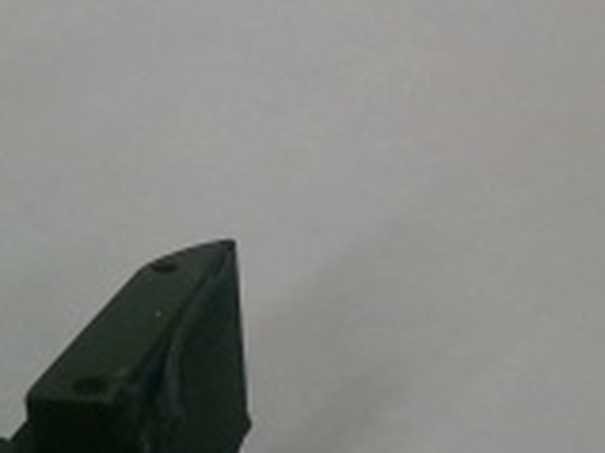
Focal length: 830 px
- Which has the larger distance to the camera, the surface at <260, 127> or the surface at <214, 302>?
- the surface at <260, 127>
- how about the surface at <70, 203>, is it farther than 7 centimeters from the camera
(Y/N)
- Y
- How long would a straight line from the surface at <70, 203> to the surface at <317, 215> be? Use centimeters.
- 4.9 centimeters
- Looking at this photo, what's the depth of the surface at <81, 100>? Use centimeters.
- 18.3 centimeters
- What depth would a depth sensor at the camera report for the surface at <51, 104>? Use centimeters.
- 18.0 centimeters
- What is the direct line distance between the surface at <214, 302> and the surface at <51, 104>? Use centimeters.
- 10.3 centimeters
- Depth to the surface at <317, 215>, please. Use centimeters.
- 18.0 centimeters
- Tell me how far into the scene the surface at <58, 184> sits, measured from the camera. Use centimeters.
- 17.0 centimeters
